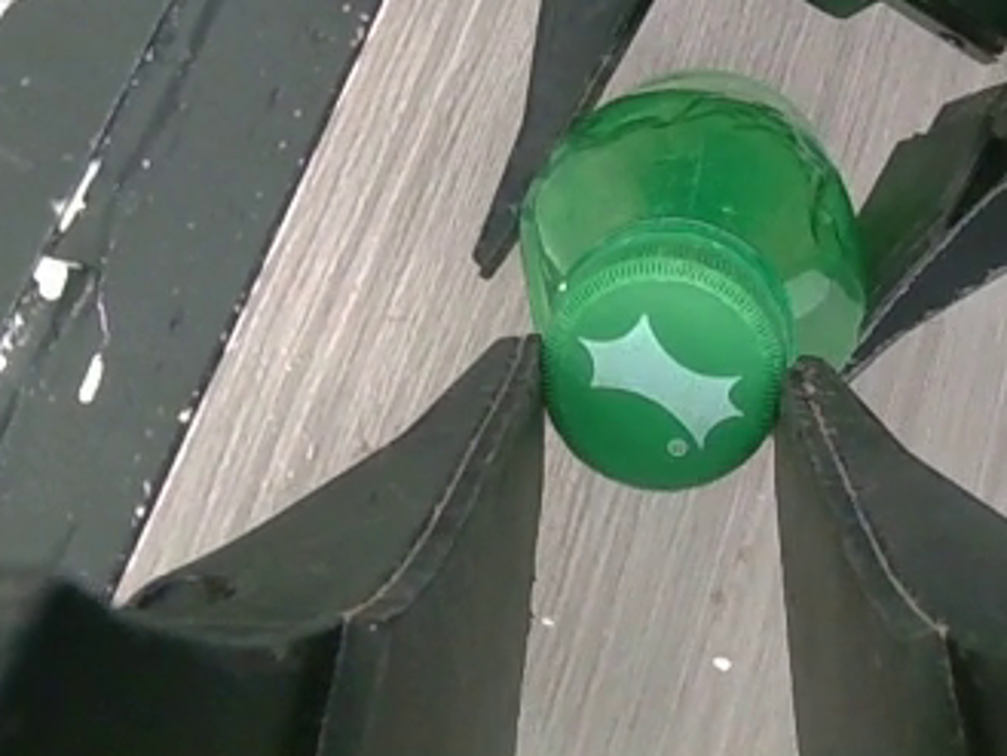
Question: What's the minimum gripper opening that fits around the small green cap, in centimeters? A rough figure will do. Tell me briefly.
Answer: Best guess: 3 cm.

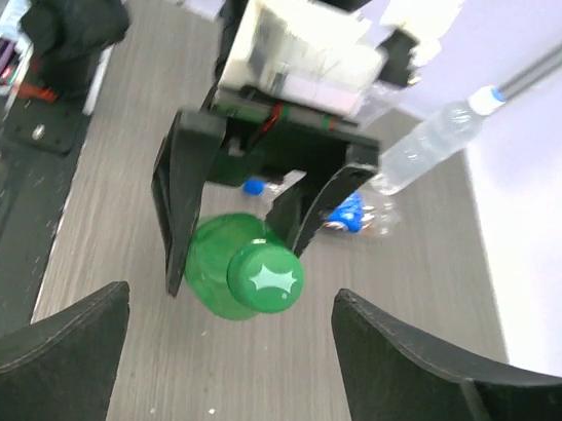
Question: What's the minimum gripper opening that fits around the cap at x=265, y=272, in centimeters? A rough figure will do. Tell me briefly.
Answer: Best guess: 3 cm.

